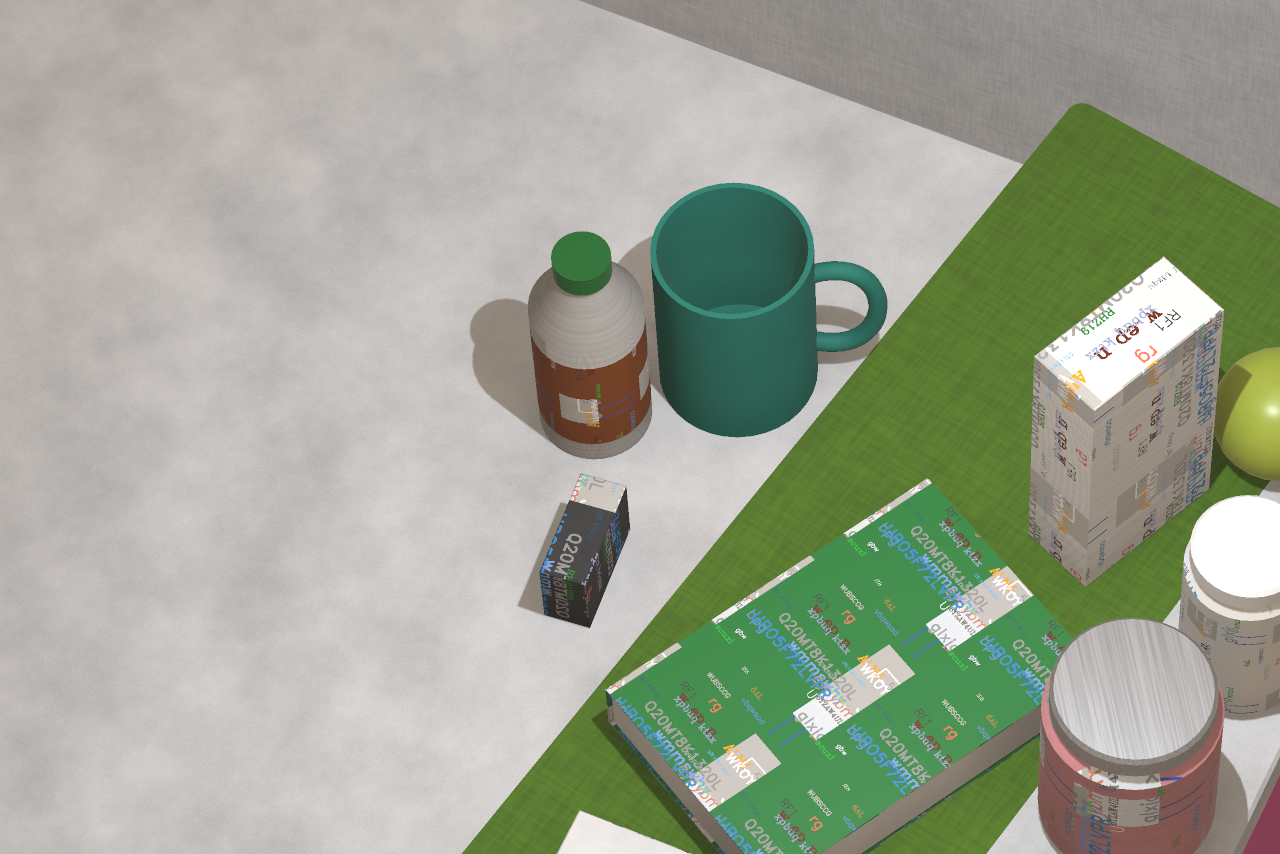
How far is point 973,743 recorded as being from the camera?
2.673 metres

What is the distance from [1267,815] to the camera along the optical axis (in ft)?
11.427

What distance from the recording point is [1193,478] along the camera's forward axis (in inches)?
108.59

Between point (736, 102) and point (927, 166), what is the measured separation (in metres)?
0.111

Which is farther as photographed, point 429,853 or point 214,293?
point 214,293

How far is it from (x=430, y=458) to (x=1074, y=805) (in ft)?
1.342

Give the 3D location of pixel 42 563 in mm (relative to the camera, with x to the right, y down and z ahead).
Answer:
(-307, 70, 2791)

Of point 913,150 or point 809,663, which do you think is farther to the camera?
point 913,150

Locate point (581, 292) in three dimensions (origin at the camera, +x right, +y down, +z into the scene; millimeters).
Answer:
(-29, -67, 2703)

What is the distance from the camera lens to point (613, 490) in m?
2.747

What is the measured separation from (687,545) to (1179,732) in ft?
1.050

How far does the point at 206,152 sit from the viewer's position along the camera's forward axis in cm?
292.4

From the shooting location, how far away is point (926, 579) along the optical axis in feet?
8.935

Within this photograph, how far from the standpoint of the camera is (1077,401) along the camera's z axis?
2622 millimetres

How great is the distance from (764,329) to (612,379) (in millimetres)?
82

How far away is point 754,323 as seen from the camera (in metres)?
2.724
